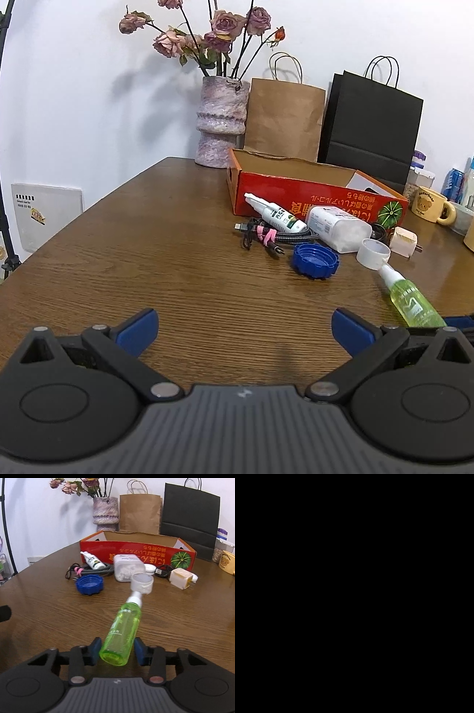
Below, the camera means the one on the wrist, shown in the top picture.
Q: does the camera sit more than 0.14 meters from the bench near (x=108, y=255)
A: yes
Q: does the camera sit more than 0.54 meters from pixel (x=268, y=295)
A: no
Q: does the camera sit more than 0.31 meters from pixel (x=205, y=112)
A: yes
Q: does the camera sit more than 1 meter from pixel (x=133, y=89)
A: no
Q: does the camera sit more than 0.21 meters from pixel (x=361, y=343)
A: no
